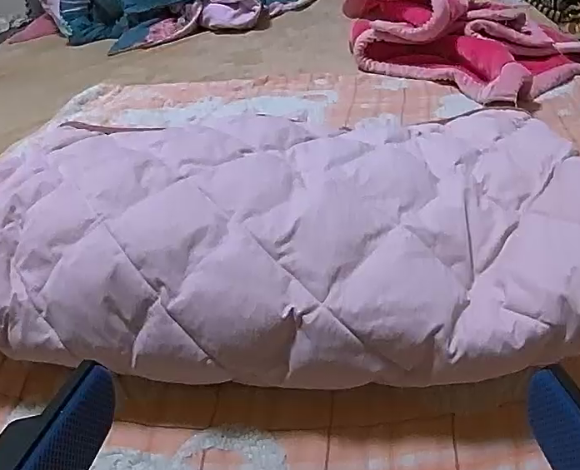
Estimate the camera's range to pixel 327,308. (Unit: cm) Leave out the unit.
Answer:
28.4
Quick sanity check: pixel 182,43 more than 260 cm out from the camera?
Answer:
No.
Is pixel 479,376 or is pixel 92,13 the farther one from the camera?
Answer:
pixel 92,13
